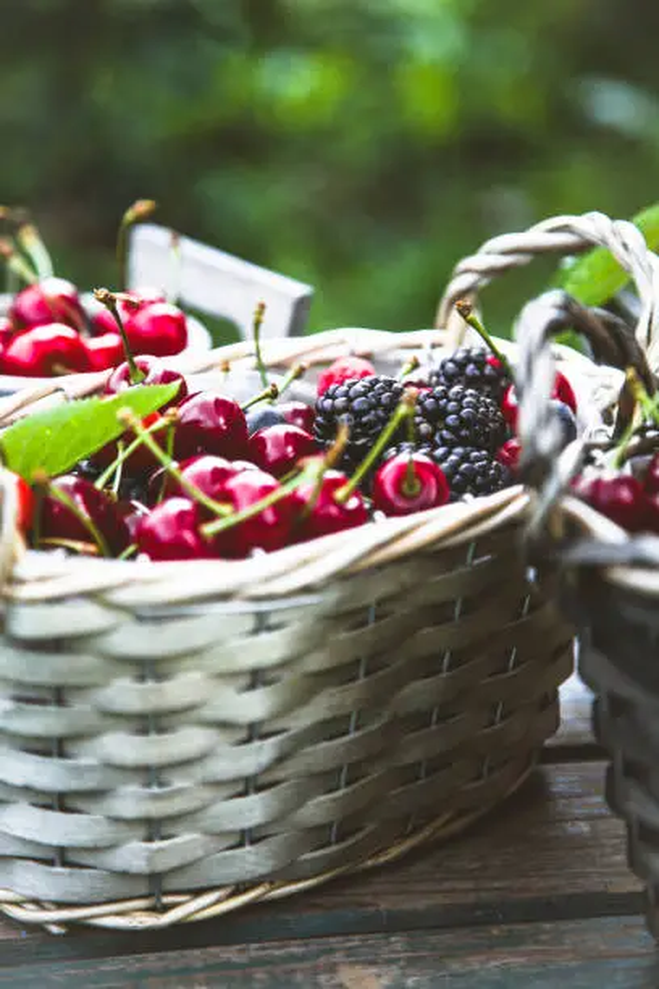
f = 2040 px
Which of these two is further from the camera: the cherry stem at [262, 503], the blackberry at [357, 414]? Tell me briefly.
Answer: Farther: the blackberry
